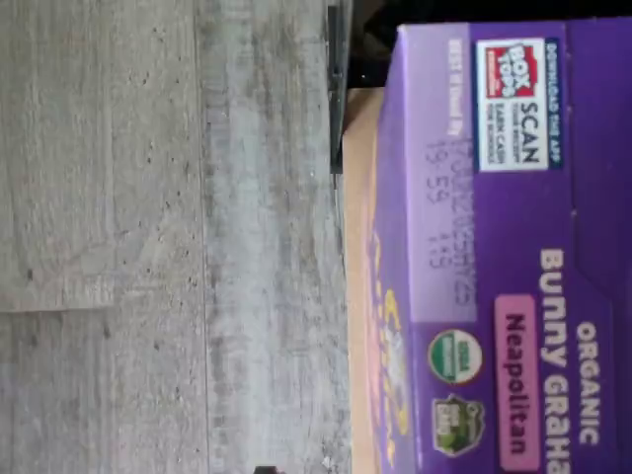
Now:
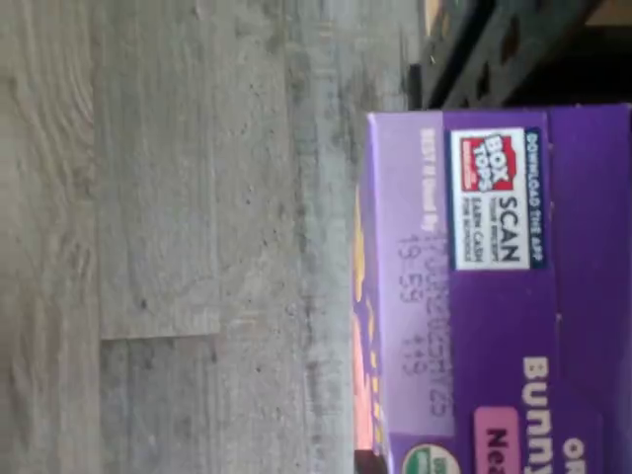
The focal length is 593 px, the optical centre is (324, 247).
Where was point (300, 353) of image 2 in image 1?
[204, 327]
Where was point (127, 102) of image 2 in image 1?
[17, 48]
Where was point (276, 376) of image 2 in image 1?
[176, 354]
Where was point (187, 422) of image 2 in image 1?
[75, 403]
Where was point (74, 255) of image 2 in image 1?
out of view
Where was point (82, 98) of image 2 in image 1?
out of view
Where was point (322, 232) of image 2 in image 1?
[231, 194]
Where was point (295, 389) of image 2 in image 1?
[198, 368]
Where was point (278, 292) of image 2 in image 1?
[181, 261]
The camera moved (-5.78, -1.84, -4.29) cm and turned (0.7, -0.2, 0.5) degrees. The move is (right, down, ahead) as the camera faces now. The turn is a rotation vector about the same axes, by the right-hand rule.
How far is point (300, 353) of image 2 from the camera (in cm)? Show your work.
Match in image 1: (204, 327)
Lens distortion: small
With the camera's turn undone = (204, 327) rotated by (-0.7, 0.2, -0.5) degrees = (207, 335)
Shift in x = 207 - 300 = -93 px
Pixels from centre = 207 - 324 = -117 px
Depth = (focal length * move right - pixels from centre * move ahead) / shift = (593 * (-5.78) - (-117) * (-4.29)) / (-93) = (-3427.54 - 501.93) / (-93) = -3929.47 / (-93) = 42.3 cm
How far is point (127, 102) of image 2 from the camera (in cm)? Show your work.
Match in image 1: (17, 48)
Lens distortion: small
With the camera's turn undone = (17, 48) rotated by (-0.7, 0.2, -0.5) degrees = (19, 59)
Shift in x = 19 - 127 = -108 px
Pixels from centre = 19 - 324 = -305 px
Depth = (focal length * move right - pixels from centre * move ahead) / shift = (593 * (-5.78) - (-305) * (-4.29)) / (-108) = (-3427.54 - 1308.45) / (-108) = -4735.99 / (-108) = 43.9 cm
